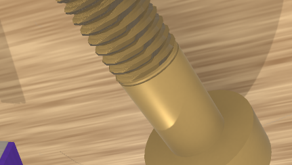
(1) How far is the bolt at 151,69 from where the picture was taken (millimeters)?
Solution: 74 mm
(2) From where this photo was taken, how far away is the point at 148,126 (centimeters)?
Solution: 11.4 cm
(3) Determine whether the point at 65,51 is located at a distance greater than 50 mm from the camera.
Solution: yes
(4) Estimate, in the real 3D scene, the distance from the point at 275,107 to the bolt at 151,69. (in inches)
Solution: 1.9 in
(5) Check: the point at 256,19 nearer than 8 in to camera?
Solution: yes
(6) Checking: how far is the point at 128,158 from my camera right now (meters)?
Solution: 0.123 m
